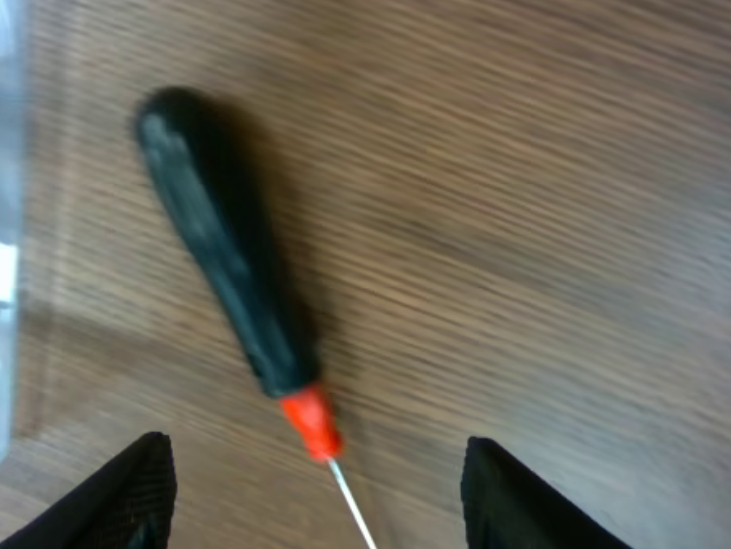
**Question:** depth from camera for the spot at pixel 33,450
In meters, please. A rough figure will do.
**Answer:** The spot at pixel 33,450 sits about 0.16 m away.

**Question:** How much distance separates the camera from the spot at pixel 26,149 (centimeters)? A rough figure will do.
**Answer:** Looks like 13 cm.

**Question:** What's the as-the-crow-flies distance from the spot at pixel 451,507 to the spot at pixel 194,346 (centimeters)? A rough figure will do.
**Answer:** It comes to 9 cm.

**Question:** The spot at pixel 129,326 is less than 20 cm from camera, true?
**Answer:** Yes

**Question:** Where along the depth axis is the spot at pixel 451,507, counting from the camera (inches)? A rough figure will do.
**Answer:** I'd say 6 in.

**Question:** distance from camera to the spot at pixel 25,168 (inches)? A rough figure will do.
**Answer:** The spot at pixel 25,168 sits about 5 in away.

